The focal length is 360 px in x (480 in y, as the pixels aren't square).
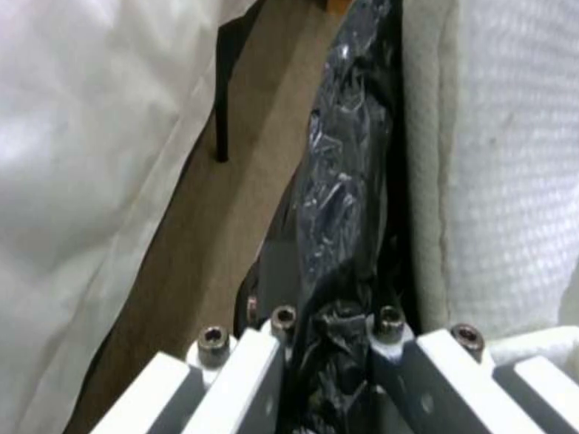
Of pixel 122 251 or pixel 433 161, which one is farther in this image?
pixel 122 251

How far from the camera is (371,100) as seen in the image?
0.410ft

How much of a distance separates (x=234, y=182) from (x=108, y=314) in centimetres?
51.7

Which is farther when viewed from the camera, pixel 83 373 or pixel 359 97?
pixel 83 373

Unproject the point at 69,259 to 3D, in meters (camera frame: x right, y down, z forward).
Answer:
(-0.118, 0.017, 0.190)

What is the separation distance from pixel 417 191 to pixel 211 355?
0.285ft

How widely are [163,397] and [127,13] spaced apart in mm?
164

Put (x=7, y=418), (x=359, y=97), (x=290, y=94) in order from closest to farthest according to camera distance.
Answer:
(x=359, y=97) < (x=7, y=418) < (x=290, y=94)

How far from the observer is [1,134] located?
126 millimetres

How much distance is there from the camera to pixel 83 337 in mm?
225

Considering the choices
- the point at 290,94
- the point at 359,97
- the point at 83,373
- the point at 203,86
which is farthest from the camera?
the point at 290,94

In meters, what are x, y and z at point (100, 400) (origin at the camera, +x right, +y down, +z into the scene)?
(-0.277, 0.201, 0.513)

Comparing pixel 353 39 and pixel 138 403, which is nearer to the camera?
pixel 138 403

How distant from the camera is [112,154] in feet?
0.663

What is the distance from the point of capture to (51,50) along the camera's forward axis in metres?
0.143

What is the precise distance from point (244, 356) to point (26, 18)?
12.4 centimetres

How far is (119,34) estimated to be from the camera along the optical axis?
0.183 meters

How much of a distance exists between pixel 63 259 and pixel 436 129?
183 mm

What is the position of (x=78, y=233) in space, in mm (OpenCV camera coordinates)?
(-113, 6, 191)

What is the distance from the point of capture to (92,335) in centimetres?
23.3

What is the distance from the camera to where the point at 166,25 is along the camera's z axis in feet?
0.745

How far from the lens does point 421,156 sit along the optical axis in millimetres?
133

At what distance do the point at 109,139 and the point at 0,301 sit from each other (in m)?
0.079
